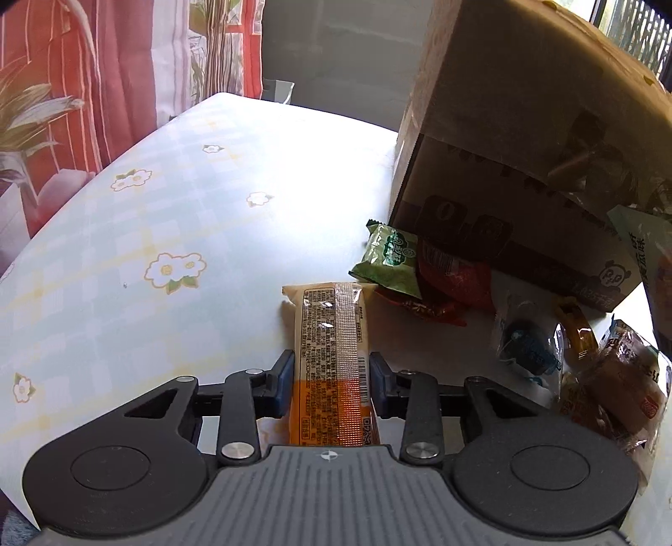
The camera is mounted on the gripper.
**depth check: the red striped curtain at [105, 63] vs pixel [77, 380], which is farther
Answer 'absent' if you can't see it.**
The red striped curtain at [105, 63].

